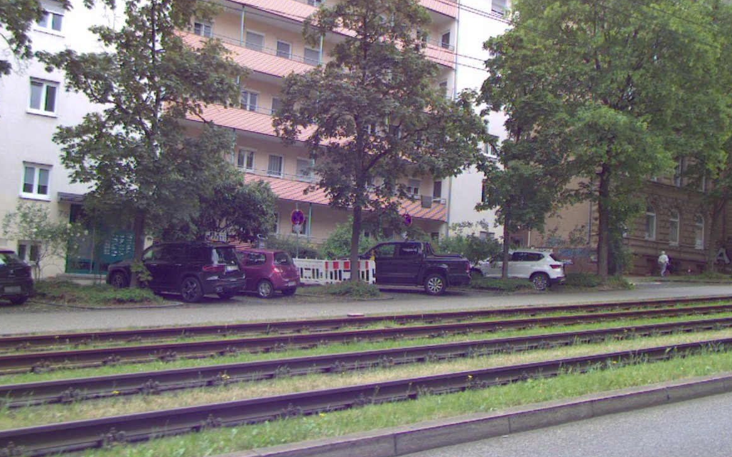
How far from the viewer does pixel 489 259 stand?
26466 millimetres

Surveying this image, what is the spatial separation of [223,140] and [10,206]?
6.14 m

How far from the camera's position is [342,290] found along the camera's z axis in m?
20.1

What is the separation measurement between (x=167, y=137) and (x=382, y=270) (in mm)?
9688

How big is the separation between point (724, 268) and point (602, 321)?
31.2 metres

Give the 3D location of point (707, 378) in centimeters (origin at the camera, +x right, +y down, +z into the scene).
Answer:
(354, 150, 686)

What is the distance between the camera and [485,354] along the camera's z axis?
8.34 m

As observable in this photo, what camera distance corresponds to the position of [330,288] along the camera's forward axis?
2019cm

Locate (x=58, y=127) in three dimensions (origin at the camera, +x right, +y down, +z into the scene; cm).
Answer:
(-1063, -334, 2035)

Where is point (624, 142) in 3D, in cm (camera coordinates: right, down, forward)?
(949, -305, 2416)

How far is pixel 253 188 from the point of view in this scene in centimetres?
2457

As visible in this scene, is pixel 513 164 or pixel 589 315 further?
pixel 513 164

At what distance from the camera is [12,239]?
770 inches

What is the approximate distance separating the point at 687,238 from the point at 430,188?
19.3 metres

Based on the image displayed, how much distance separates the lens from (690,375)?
6661 millimetres

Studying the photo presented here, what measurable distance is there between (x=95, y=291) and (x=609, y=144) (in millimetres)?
17799

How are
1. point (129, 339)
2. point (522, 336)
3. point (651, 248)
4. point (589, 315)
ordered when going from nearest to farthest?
point (129, 339), point (522, 336), point (589, 315), point (651, 248)

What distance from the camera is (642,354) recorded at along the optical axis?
28.2ft

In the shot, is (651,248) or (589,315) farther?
(651,248)

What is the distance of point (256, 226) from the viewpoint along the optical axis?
25.3m

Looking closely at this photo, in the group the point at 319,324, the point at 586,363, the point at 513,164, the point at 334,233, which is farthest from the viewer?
the point at 334,233

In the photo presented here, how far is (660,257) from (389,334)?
116 feet
